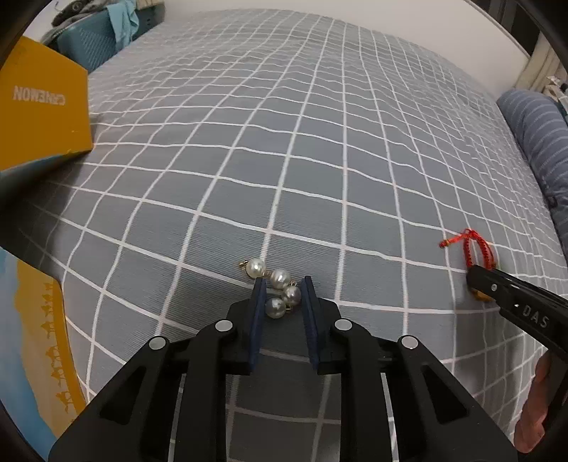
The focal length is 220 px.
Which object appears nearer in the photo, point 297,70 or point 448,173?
point 448,173

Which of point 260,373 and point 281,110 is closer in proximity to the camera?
point 260,373

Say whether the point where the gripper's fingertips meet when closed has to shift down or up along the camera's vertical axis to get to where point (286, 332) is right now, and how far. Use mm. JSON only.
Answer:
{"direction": "down", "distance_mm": 19}

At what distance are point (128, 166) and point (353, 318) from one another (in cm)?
22.3

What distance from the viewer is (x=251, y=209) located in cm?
14.7

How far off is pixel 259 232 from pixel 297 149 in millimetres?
91

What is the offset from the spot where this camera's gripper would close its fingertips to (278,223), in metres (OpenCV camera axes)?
(-0.002, -0.042, 0.014)

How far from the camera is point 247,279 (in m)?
0.123

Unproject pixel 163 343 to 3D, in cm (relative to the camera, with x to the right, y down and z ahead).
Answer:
(-4.4, 4.0, 6.5)

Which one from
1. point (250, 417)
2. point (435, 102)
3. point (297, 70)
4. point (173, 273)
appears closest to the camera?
point (250, 417)

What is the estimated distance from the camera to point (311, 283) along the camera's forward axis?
11.2cm

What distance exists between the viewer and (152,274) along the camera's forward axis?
116mm

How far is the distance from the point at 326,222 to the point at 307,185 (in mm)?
35

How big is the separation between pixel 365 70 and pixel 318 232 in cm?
41.5

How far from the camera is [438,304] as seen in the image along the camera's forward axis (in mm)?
123

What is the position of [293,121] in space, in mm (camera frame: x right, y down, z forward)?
(11, -117, 207)

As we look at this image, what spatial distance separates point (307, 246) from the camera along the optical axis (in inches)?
5.44

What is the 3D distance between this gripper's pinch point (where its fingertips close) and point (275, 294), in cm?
1.0

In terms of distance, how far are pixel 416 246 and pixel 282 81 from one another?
0.280m

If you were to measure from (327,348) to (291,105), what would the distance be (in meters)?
0.249

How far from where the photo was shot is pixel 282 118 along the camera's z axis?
0.686 ft

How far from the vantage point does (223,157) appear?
6.74 inches

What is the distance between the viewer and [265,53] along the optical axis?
0.339 meters

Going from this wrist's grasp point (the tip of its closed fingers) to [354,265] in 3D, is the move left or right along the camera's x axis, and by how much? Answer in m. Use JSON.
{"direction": "right", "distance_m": 0.047}

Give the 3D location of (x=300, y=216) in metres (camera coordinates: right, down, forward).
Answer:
(0.012, -0.011, 0.149)

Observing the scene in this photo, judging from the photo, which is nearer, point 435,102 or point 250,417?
point 250,417

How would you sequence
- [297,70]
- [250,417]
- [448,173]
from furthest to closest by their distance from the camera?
[297,70] > [448,173] > [250,417]
